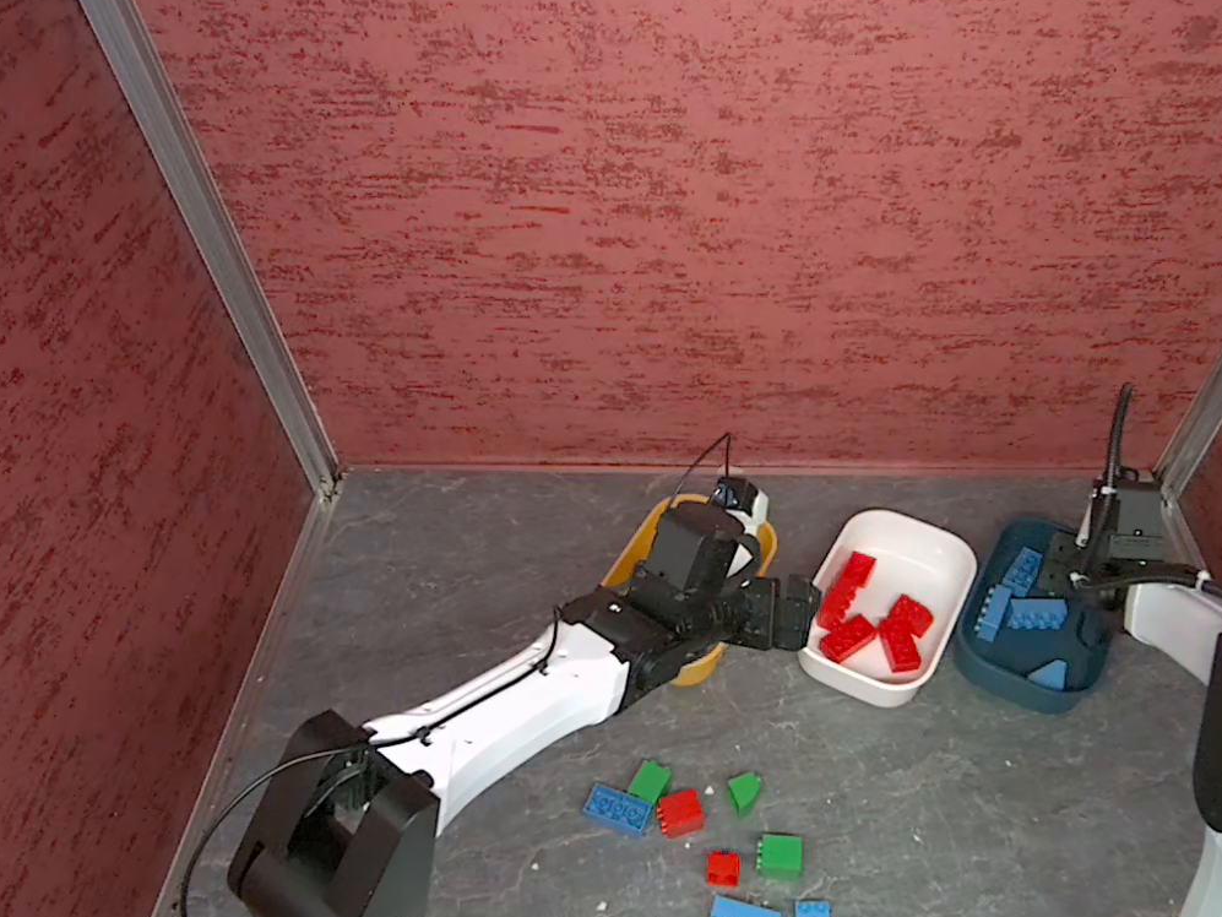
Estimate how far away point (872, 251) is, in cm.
100.1
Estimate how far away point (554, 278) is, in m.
1.03
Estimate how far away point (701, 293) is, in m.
1.04
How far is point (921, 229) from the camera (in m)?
0.97
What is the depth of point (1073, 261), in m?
1.01
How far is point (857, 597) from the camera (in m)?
1.09
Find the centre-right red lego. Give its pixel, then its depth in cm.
(846, 641), 104.4 cm
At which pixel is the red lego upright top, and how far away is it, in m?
(908, 620), 1.060 m
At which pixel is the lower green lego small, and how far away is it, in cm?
(744, 792), 91.6 cm
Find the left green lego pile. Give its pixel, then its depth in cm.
(648, 779), 92.2 cm
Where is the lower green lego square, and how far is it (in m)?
(778, 856), 0.877 m
